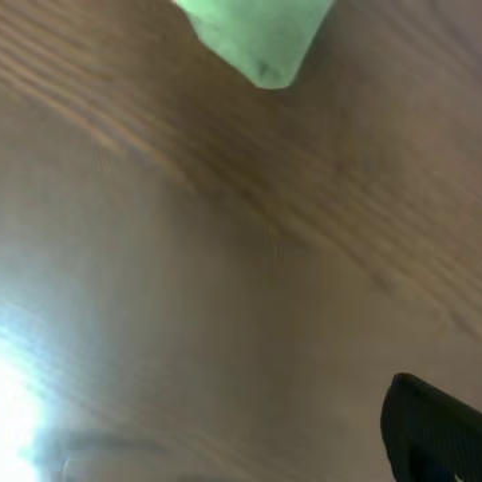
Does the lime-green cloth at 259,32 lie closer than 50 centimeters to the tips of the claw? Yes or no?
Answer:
Yes.
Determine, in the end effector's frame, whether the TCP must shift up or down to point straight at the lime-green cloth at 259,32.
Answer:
Up.
